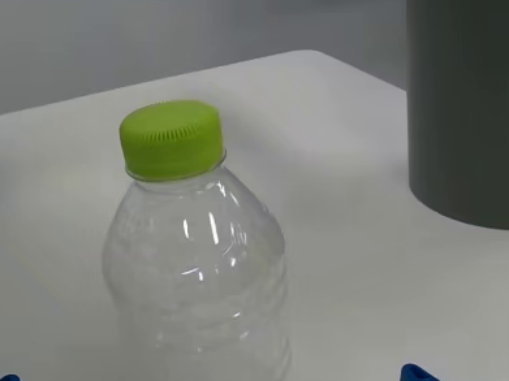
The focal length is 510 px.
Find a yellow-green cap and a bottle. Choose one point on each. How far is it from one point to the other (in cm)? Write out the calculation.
Yellow-green cap: pixel (173, 138), depth ≈ 14.4 cm
Bottle: pixel (198, 282), depth ≈ 15.5 cm
Offset across the image ≈ 4.2 cm
Depth offset = 15.5 - 14.4 = 1.1 cm
Straight-line distance = √(offset across the image² + depth offset²) = √(4.2² + 1.1²) = 4.3 cm
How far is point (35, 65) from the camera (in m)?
1.590
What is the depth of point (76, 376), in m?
0.345
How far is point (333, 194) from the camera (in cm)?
50.6
